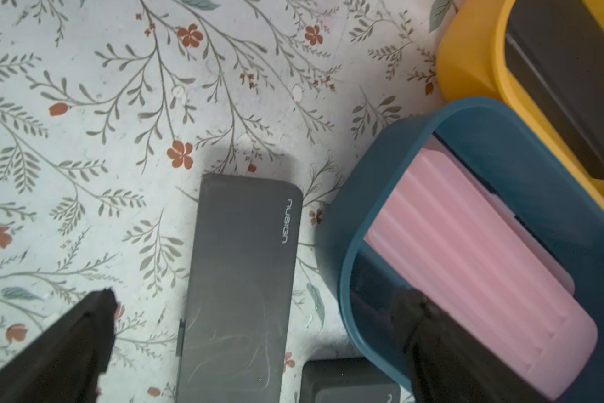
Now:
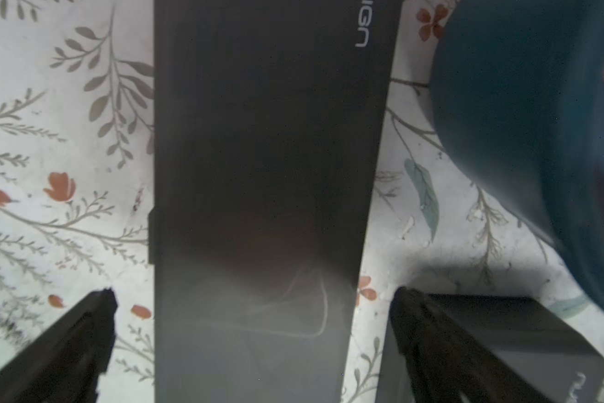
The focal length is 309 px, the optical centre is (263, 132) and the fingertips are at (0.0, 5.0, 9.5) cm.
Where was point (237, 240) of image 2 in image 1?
[222, 337]
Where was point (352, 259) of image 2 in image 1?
[281, 343]
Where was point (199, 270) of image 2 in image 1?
[204, 357]
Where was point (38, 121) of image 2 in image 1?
[108, 271]
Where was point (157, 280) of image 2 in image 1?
[180, 365]
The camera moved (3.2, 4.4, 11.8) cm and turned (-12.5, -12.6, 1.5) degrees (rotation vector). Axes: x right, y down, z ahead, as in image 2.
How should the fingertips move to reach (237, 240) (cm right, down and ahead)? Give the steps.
Match in image 1: (222, 337)
Lens distortion: small
Corrected for the turn = (222, 337) rotated by (12.5, 12.6, -1.5) degrees = (295, 250)
Disparity in x = 295 − 237 = 58 px
Pixels from centre = 295 − 263 = 32 px
Depth = (focal length × move right − pixels from centre × move ahead) ÷ disparity = (309 × 3.2 − 32 × 11.8) ÷ 58 = (988.8 − 377.6) ÷ 58 = 611.2 ÷ 58 = 10.5 cm
Right of the camera ≈ -0.9 cm
Down from the camera ≈ 3.5 cm
From the fingertips = (right, down, depth) − fingertips = (-0.9, 3.5, 10.5) − (0.0, 5.0, 9.5) = (-0.9, -1.5, 1.0) cm
Between the fingers? no
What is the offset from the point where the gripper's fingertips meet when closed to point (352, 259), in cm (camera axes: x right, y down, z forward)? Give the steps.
Match in image 1: (281, 343)
Lens distortion: small
Corrected for the turn = (281, 343) rotated by (12.5, 12.6, -1.5) degrees = (350, 260)
Disparity in x = 350 − 352 = -2 px, too small to triangulate
Depth by eye ≈ 11.3 cm
Right of the camera ≈ 3.3 cm
Down from the camera ≈ 4.4 cm
From the fingertips = (right, down, depth) − fingertips = (3.3, 4.4, 11.3) − (0.0, 5.0, 9.5) = (3.3, -0.6, 1.8) cm
Between the fingers? no
